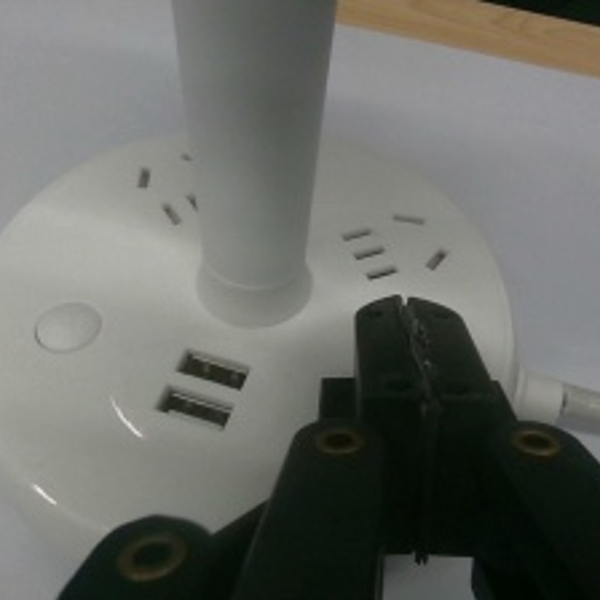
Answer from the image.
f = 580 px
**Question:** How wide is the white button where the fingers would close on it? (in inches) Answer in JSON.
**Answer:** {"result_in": 0.5}

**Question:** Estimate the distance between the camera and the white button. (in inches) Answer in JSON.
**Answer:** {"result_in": 4.6}

